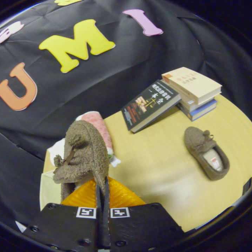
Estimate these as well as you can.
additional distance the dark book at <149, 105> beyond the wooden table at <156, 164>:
12 cm
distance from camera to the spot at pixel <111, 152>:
41 cm
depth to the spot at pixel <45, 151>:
78 cm
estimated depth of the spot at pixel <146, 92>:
54 cm
